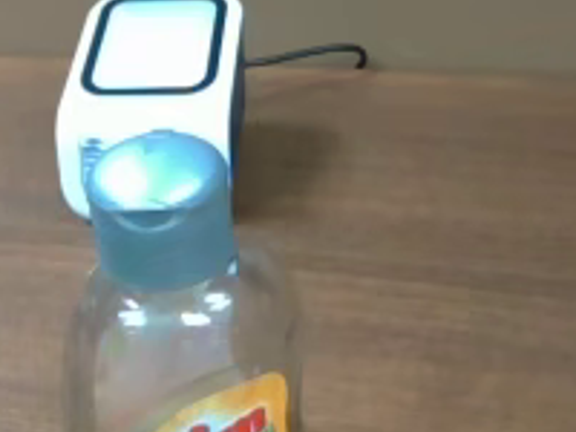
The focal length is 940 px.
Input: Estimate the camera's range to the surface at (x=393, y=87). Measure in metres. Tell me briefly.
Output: Looking through the camera, the surface at (x=393, y=87) is about 0.617 metres away.
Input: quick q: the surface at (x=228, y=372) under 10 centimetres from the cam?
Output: No
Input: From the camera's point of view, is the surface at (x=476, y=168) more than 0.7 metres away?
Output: No
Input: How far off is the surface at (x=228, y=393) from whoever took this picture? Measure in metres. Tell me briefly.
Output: The depth of the surface at (x=228, y=393) is 0.221 metres.
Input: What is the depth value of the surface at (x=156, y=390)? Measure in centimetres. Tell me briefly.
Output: The z-distance from the camera to the surface at (x=156, y=390) is 21.8 centimetres.
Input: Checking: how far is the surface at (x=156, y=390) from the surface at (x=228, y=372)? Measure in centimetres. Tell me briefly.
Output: As the crow flies, the surface at (x=156, y=390) to the surface at (x=228, y=372) is 1.7 centimetres.
